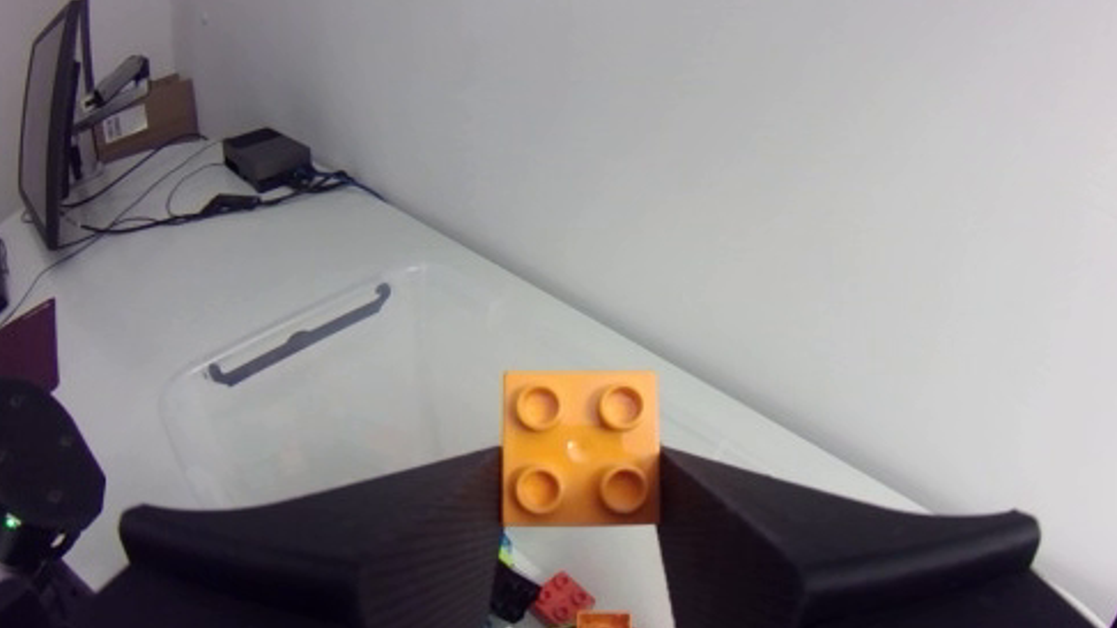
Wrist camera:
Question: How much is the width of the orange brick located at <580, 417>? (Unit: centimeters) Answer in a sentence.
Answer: Side to side, the width of the orange brick located at <580, 417> is about 3.0 cm.

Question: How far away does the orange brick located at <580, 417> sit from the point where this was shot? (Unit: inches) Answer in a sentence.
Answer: From the lens, the orange brick located at <580, 417> is about 3.8 in away.

